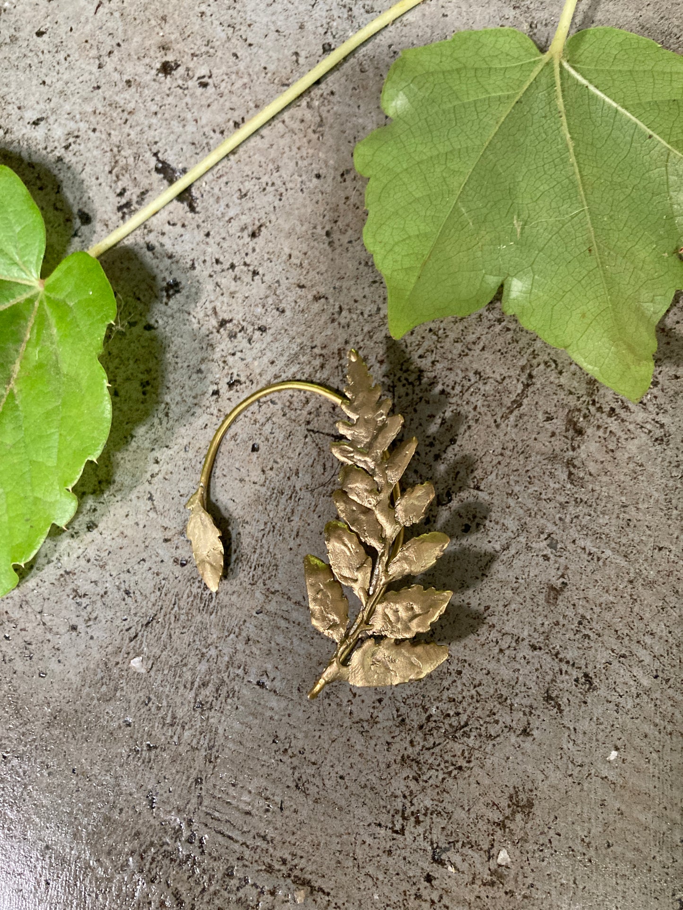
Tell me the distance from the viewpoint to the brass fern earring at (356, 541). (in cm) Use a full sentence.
The brass fern earring at (356, 541) is at a depth of 14.9 centimetres.

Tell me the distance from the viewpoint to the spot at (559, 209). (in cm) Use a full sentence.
The spot at (559, 209) is at a depth of 13.7 centimetres.

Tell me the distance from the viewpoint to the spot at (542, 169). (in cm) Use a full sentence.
The spot at (542, 169) is at a depth of 13.7 centimetres.

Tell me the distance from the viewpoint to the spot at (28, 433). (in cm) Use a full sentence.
The spot at (28, 433) is at a depth of 15.1 centimetres.

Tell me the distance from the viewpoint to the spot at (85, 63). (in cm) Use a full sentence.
The spot at (85, 63) is at a depth of 16.5 centimetres.

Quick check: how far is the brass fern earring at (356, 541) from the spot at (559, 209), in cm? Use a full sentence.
The real-world distance between the brass fern earring at (356, 541) and the spot at (559, 209) is approximately 6.7 centimetres.

